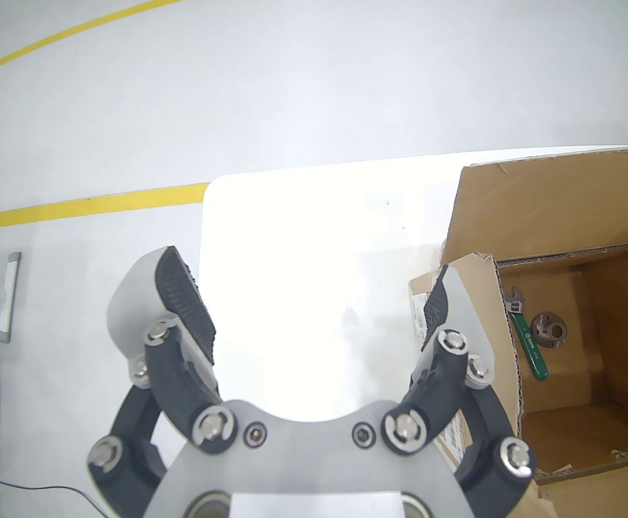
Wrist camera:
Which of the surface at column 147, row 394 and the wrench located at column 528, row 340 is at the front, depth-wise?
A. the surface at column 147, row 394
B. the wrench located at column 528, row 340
A
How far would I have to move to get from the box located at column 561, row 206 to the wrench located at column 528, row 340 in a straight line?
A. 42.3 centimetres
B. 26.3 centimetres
B
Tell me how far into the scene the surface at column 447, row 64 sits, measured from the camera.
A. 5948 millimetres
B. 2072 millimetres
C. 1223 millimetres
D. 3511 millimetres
C
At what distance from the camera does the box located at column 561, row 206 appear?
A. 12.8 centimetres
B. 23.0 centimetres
B
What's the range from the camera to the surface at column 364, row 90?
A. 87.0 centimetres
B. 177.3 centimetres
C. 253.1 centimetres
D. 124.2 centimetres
D
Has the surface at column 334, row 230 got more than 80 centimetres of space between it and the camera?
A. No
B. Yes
A
